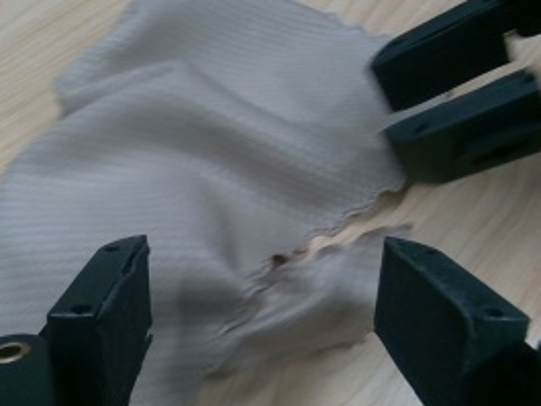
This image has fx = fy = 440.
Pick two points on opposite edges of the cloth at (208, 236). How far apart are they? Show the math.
Actual span ≈ 12.5 cm
Edges: (78, 61), (296, 354)
Apparent span = √((296 − 78)² + (354 − 61)²) = 365 px
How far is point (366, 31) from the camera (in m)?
0.207
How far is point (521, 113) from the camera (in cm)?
11.2
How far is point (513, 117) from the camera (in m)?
0.113
